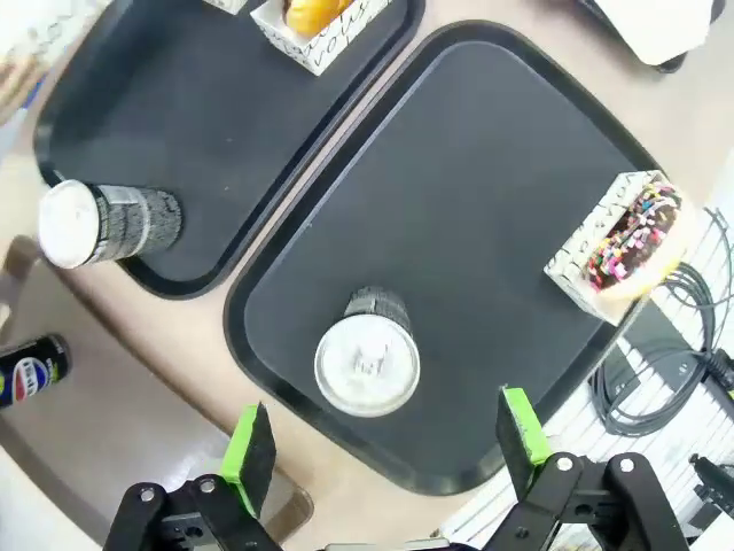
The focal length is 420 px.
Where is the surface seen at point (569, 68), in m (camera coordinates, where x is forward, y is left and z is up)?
(0.276, -0.162, 0.171)

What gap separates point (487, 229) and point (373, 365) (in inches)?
6.12

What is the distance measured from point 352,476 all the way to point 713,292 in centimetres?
53.6

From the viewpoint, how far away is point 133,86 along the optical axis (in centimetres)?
29.4

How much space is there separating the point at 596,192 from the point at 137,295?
15.40 inches

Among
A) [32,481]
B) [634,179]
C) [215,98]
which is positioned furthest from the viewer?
[32,481]

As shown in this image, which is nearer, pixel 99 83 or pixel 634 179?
pixel 634 179

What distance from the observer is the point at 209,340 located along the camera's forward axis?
0.325 metres

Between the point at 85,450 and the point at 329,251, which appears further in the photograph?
the point at 85,450

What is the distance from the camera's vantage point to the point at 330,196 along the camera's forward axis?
0.302 m

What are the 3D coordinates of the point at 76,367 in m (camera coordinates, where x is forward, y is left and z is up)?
(0.337, 0.289, -0.086)

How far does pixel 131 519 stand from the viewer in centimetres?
7.5

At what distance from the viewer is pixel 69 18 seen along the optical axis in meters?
0.278

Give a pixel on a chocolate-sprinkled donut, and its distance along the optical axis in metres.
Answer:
[625,235], 0.226 metres

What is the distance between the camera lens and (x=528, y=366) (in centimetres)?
31.3

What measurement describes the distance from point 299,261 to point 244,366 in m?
0.095

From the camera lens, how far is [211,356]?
12.88 inches

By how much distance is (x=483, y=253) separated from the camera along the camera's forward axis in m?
0.302
